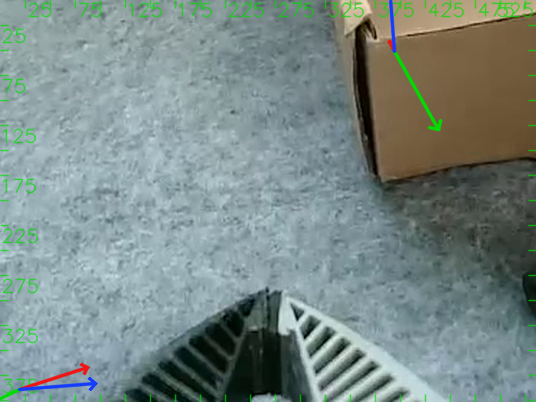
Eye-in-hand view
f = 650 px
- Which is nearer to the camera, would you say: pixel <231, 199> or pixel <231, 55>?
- Pretty sure it's pixel <231, 199>.
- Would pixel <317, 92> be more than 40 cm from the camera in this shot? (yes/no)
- No
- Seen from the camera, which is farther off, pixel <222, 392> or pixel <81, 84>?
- That's pixel <81, 84>.
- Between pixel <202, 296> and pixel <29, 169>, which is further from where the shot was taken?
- I'd go with pixel <29, 169>.
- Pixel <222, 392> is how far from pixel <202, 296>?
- Straight line: 8.8 cm.
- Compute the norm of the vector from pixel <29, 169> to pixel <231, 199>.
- Approximately 7.5 cm.
